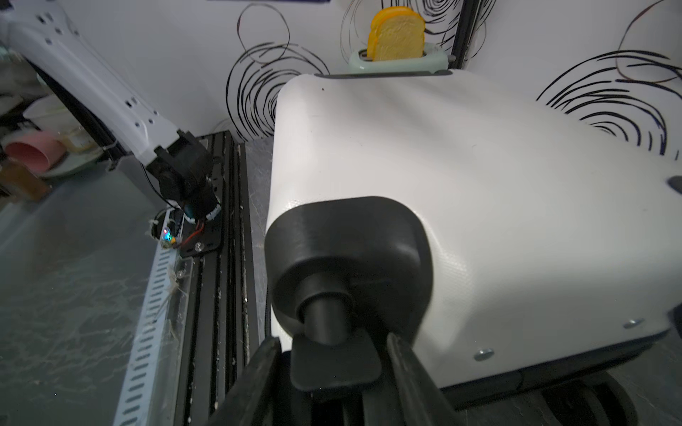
In camera coordinates, the surface at (101, 63) has a depth of 0.31 metres.
In this image, the depth of the surface at (440, 255) is roughly 0.10 metres.
Depth comparison of the surface at (113, 371) and the surface at (536, 244): the farther is the surface at (113, 371).
The depth at the surface at (164, 215) is 0.48 metres.
The Euclidean distance from the surface at (536, 244) to the surface at (164, 215) measures 0.57 metres.
From the look of it, the surface at (572, 278) is 0.11 metres from the camera.
